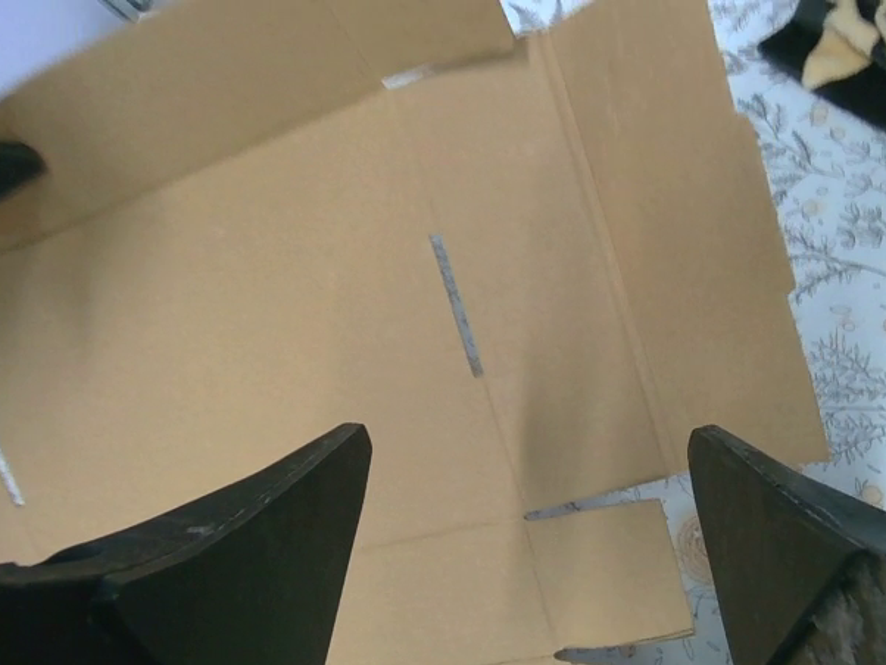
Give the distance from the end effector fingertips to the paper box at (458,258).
12.4 centimetres.
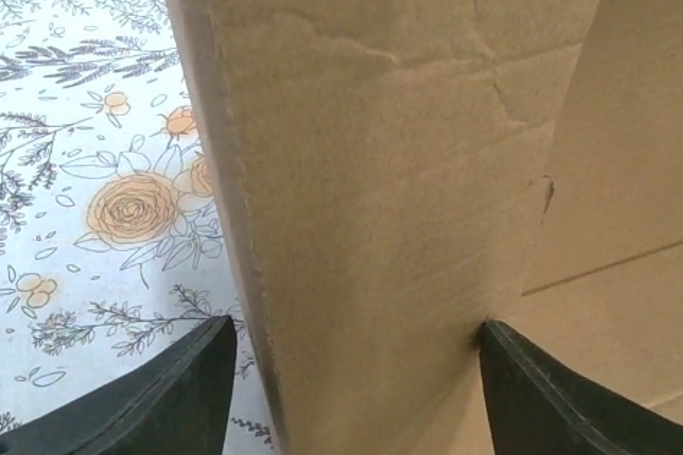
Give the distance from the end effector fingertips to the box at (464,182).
5.3 centimetres.
